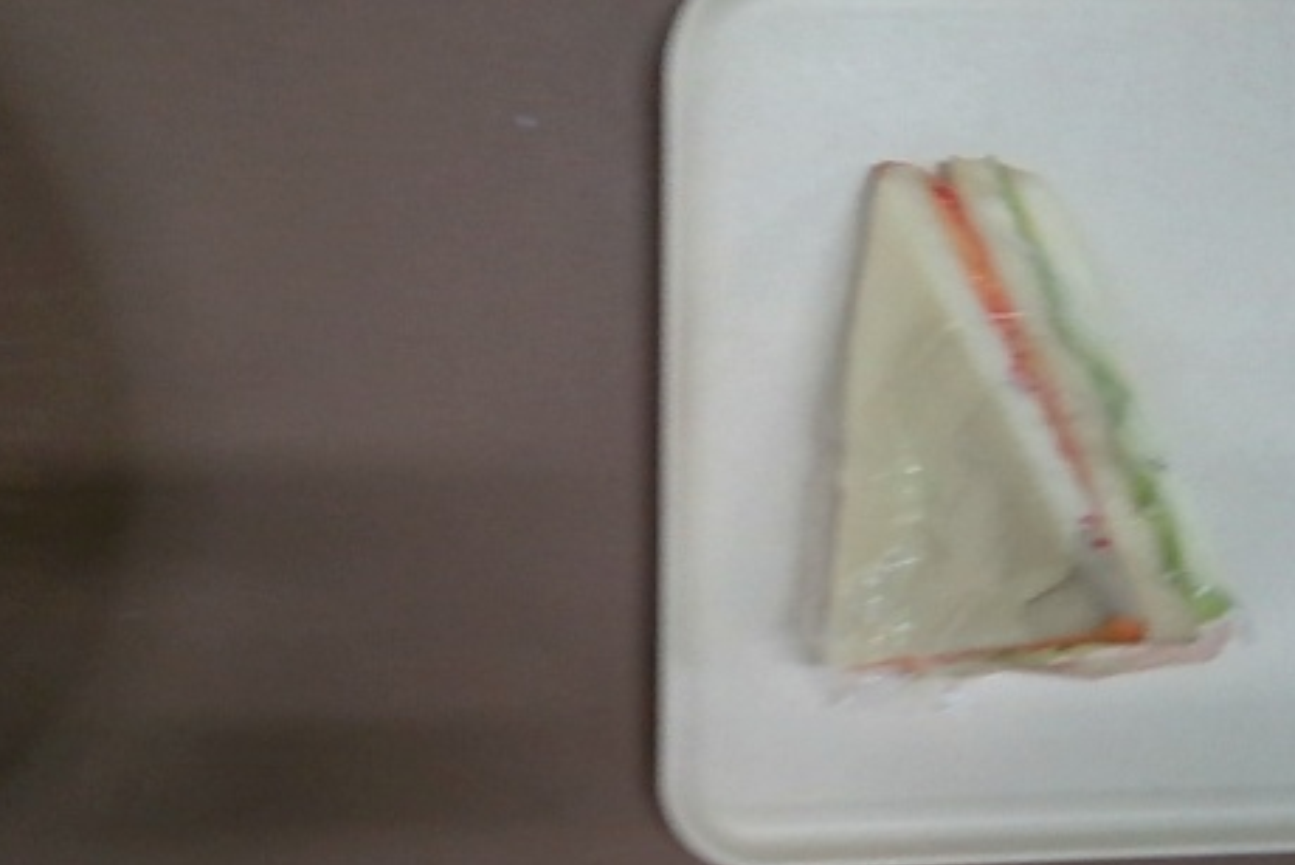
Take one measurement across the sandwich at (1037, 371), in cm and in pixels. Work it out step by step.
True size: about 13.4 cm
Endpoints: (1020, 668), (1048, 193)
Apparent size = sqrt((1048 - 1020)^2 + (668 - 193)^2) = 476 px
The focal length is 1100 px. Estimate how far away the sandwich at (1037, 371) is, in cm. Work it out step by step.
Depth = focal length * true size / apparent size = 1100 * 13.4 / 476 = 31.0 cm
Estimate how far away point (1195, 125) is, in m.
0.305
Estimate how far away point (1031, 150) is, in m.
0.304
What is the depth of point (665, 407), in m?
0.315
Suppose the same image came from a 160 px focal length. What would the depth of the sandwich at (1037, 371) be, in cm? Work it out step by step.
Depth = focal length * true size / apparent size = 160 * 13.4 / 476 = 4.5 cm
